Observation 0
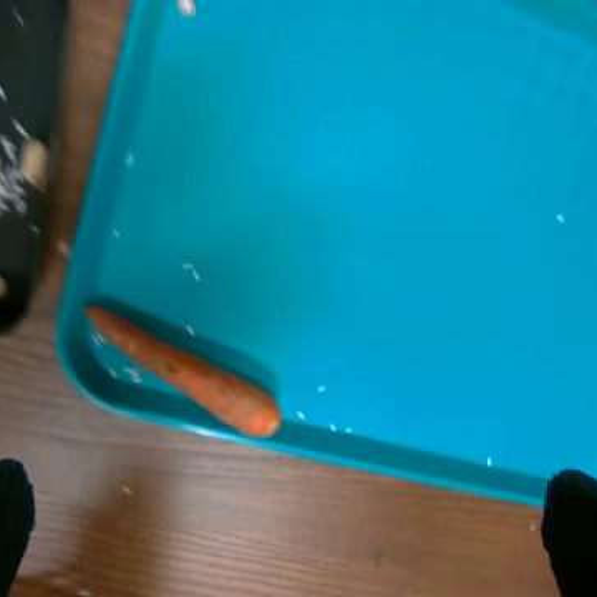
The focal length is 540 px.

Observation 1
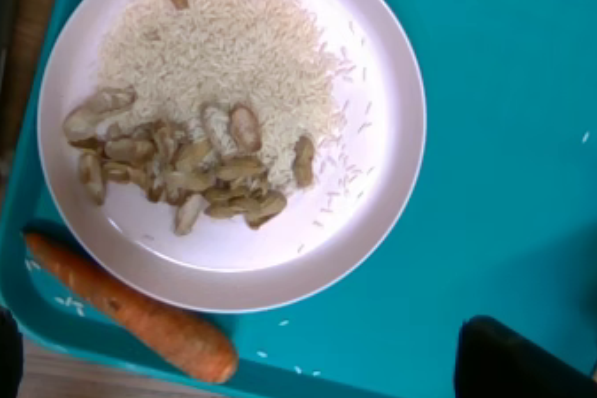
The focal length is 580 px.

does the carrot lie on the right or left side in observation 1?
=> Left
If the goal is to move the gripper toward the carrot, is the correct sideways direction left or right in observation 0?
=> Left
